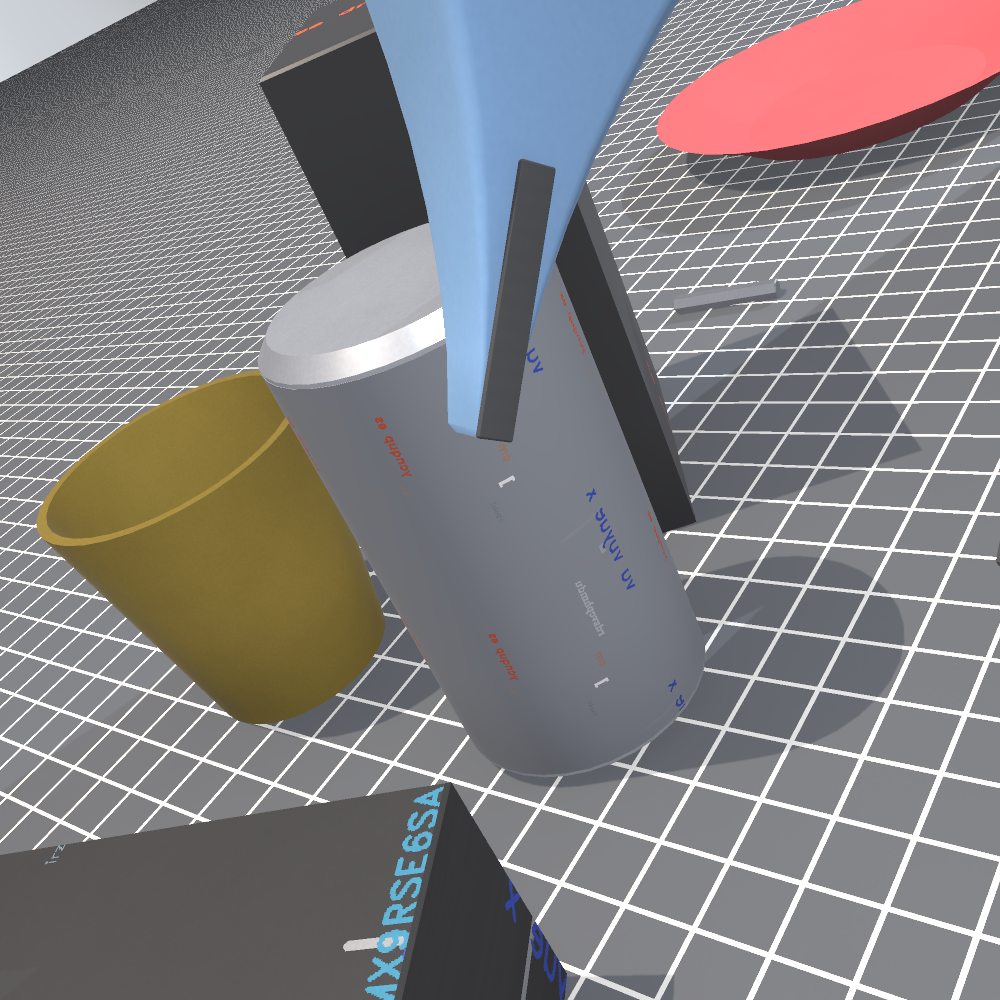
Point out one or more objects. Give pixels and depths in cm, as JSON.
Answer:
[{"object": "cup", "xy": [226, 554], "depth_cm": 29.6}]

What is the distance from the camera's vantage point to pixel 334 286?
0.809 ft

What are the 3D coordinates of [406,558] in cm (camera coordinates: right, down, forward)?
(-2.0, 1.2, 23.9)

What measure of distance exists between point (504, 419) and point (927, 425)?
0.248 metres

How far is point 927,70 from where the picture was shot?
0.555 meters

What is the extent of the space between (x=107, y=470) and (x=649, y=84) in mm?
527

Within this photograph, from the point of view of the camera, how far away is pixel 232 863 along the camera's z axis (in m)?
0.203

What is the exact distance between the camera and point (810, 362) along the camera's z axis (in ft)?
1.262

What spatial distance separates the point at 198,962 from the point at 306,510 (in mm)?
144

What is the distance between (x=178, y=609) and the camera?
11.97 inches

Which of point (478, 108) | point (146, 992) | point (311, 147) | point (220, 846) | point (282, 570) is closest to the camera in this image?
point (478, 108)

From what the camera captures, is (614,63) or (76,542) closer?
(614,63)

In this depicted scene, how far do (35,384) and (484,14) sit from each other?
2.277 feet

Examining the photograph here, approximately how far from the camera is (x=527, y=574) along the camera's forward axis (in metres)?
0.237

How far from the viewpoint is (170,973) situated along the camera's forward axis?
187 millimetres

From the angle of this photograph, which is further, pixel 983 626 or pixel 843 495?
pixel 843 495

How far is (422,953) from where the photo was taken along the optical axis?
0.575ft

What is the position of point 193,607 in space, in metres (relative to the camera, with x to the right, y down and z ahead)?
(-0.082, 0.029, 0.303)
